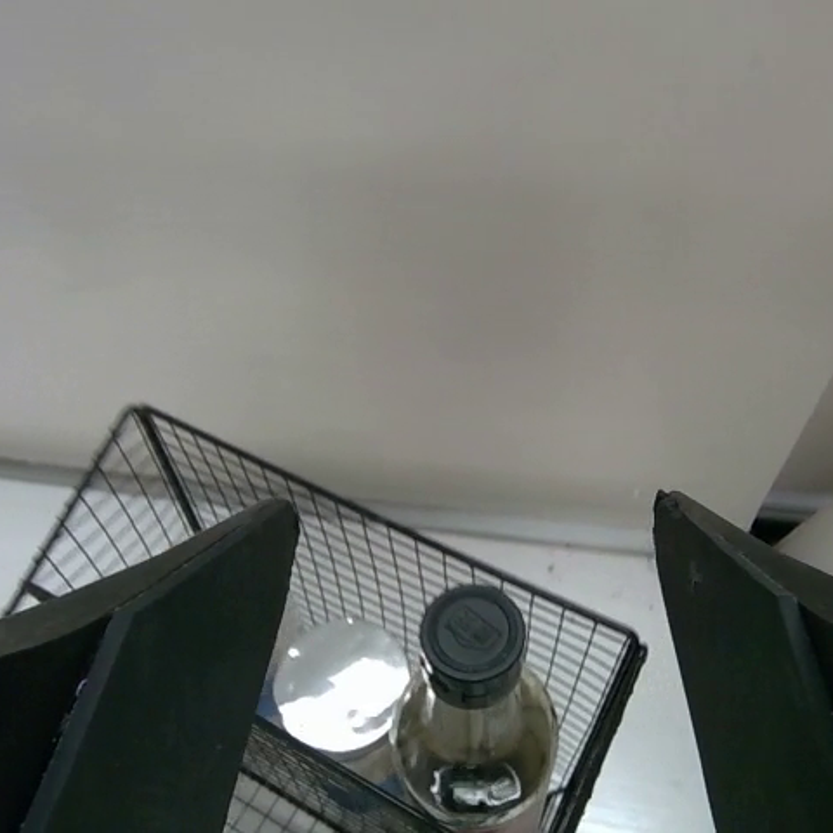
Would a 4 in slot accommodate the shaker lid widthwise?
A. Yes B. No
A. Yes
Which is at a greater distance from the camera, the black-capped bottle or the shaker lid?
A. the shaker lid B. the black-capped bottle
A. the shaker lid
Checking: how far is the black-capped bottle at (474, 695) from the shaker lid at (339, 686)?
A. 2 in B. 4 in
B. 4 in
